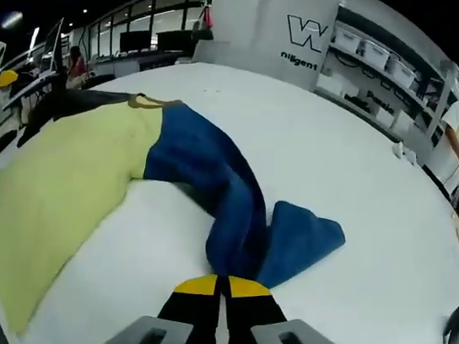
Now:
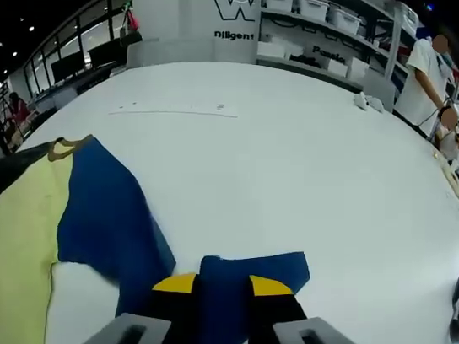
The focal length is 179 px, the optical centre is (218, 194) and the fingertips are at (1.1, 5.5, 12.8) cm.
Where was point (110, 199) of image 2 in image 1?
[207, 146]
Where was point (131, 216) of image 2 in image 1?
[229, 161]
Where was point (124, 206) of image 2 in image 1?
[222, 154]
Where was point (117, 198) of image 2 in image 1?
[215, 148]
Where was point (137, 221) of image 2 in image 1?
[237, 166]
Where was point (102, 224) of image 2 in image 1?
[199, 160]
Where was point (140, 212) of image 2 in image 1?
[239, 161]
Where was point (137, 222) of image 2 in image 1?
[238, 167]
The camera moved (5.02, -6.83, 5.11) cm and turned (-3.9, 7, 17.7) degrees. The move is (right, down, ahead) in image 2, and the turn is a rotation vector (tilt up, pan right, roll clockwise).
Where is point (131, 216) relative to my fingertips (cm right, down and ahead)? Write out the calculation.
Match in image 1: (229, 161)
Lens distortion: small
Corrected for the turn = (229, 161) rotated by (3.9, -7, -17.7) degrees = (195, 150)
Disparity in y = 150 − 216 = -66 px
Pixels from centre = 150 − 194 = -44 px
Depth = (focal length × move down − pixels from centre × move ahead) ÷ disparity = (179 × (-6.83) − (-44) × 5.11) ÷ (-66) = (-1222.57 − (-224.84)) ÷ (-66) = -997.73 ÷ (-66) = 15.1 cm
Right of the camera ≈ -8.1 cm
Down from the camera ≈ 2.0 cm
Offset = (right, down, depth) − fingertips = (-8.1, 2.0, 15.1) − (1.1, 5.5, 12.8) = (-9.2, -3.5, 2.3) cm
Would closing now pinch that exact spot? no
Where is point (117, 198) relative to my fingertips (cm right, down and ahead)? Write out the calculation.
Match in image 1: (215, 148)
Lens distortion: too large to triangulate
Depth ≈ 16.0 cm
Right of the camera ≈ -10.2 cm
Down from the camera ≈ 0.4 cm
Offset = (right, down, depth) − fingertips = (-10.2, 0.4, 16.0) − (1.1, 5.5, 12.8) = (-11.3, -5.1, 3.2) cm
Would closing now pinch that exact spot? no
